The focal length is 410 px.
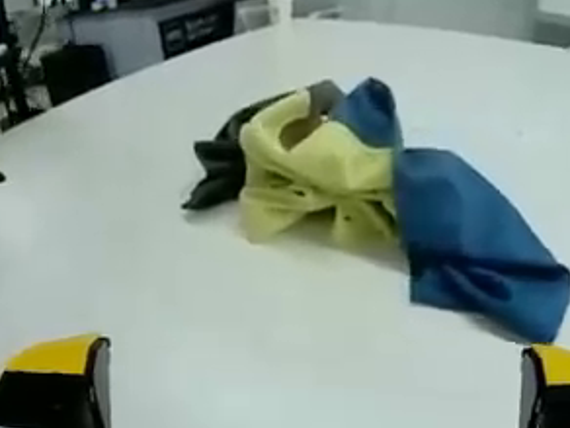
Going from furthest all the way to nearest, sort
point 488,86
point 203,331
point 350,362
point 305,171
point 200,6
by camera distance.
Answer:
point 200,6
point 488,86
point 305,171
point 203,331
point 350,362

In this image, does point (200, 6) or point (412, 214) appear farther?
point (200, 6)

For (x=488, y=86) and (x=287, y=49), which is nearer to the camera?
(x=488, y=86)

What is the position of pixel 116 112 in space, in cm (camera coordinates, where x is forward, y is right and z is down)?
(58.8, -26.2, -15.0)

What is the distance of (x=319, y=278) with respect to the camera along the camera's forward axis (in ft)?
0.929

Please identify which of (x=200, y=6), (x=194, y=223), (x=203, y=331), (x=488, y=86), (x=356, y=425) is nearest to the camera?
(x=356, y=425)

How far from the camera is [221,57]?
31.39 inches

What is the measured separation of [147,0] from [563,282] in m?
2.647

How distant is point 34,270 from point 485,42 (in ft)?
3.157

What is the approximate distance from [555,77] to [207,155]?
0.634 metres

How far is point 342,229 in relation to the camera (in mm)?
300

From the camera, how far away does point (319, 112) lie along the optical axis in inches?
13.85

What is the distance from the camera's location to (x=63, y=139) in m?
0.523

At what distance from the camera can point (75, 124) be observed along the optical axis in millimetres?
569

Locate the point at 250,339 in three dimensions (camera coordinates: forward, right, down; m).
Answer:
(0.245, -0.021, 0.077)

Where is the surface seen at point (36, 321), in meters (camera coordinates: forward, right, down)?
(0.257, -0.181, 0.084)

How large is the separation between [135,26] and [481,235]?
2.368 m

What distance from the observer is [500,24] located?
6.928 feet

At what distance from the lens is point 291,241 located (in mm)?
317

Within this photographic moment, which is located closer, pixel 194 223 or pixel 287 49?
pixel 194 223

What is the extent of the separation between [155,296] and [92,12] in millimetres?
2709

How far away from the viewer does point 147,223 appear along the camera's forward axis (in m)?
0.350

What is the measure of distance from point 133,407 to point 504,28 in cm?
268.4
